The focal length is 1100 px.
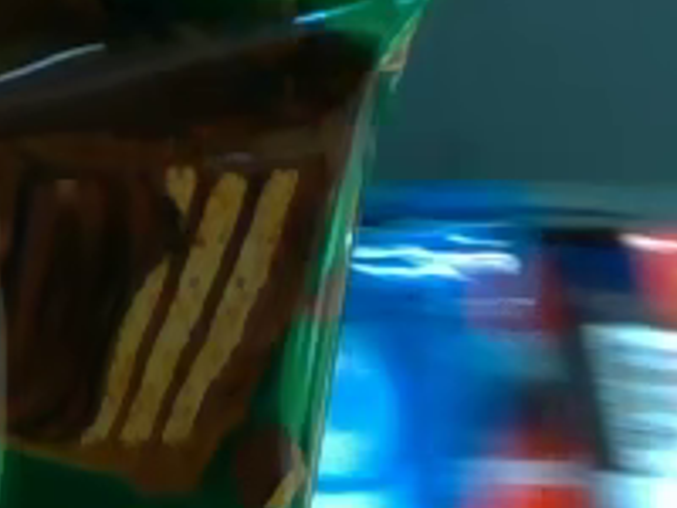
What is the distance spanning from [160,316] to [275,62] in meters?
0.01

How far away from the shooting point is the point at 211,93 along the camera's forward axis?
57 mm

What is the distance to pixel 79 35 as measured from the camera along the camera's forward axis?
6.0cm

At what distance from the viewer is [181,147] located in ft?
0.18

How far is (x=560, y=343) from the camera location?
24.0 cm

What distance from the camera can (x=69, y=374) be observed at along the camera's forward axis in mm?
59

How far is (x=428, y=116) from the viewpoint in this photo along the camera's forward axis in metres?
0.23

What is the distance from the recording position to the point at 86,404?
0.196ft

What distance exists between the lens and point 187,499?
63 mm

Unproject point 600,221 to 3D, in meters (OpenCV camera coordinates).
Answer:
(0.050, -0.007, 0.230)

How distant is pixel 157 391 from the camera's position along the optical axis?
6.0 cm

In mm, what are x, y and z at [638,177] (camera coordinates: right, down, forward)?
(58, -15, 233)

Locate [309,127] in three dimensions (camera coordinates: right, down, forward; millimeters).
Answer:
(-2, -7, 58)
